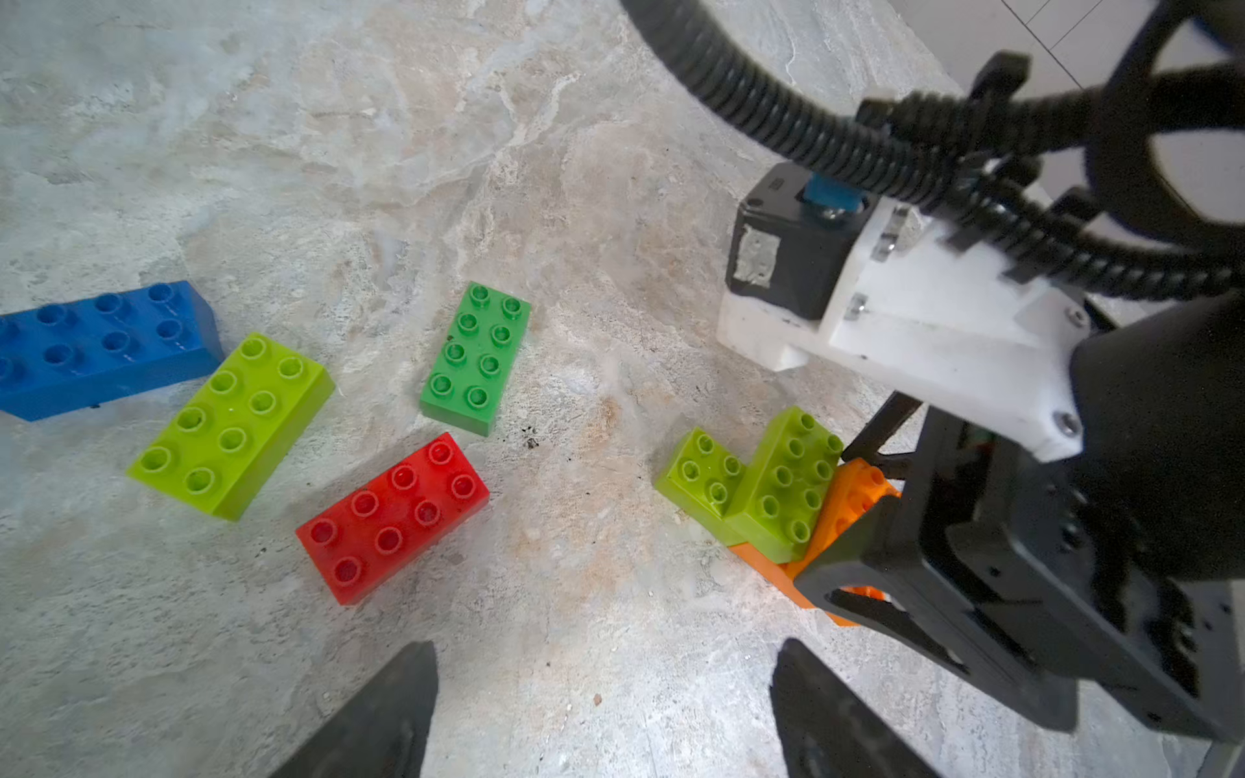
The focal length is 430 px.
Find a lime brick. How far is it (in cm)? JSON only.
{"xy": [780, 495], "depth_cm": 19.2}
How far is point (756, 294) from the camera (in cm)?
13.2
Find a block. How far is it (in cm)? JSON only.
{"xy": [88, 352], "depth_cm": 15.9}
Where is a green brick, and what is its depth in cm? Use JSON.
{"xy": [227, 441], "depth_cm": 16.0}
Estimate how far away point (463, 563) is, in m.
0.183
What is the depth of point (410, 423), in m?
0.198
